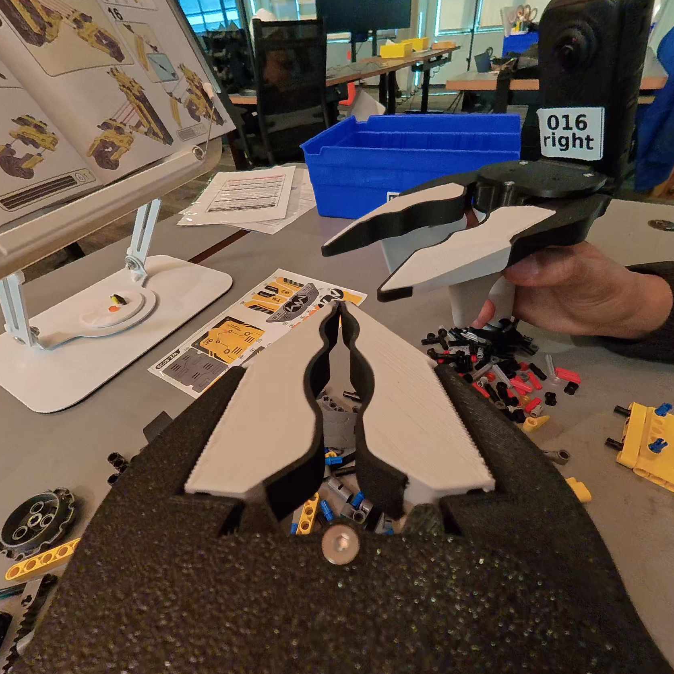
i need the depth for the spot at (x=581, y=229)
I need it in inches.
6.2 inches
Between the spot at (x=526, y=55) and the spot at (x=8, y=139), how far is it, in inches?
65.2 inches
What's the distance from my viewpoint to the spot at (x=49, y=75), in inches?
8.6 inches
